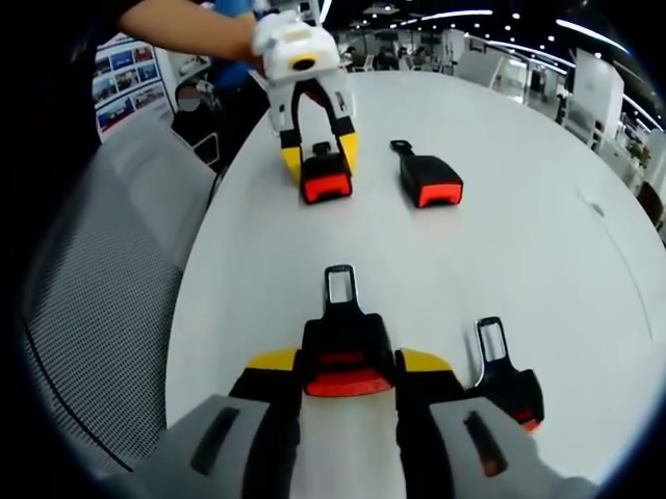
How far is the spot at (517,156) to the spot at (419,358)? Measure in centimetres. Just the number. 38.6
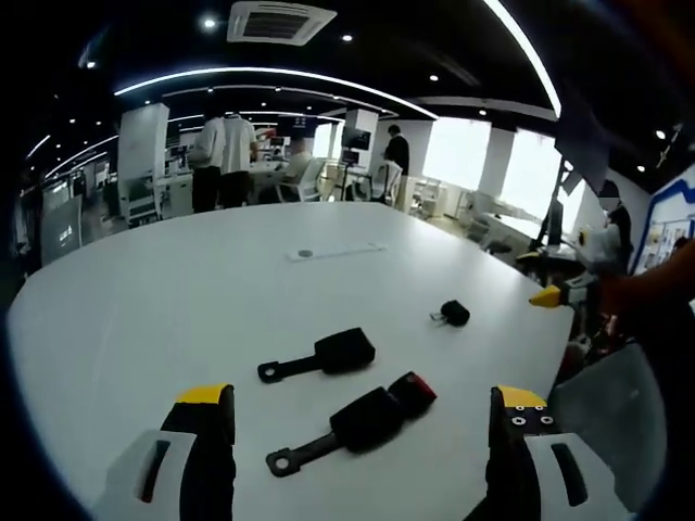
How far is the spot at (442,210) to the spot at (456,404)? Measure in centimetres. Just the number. 476.4
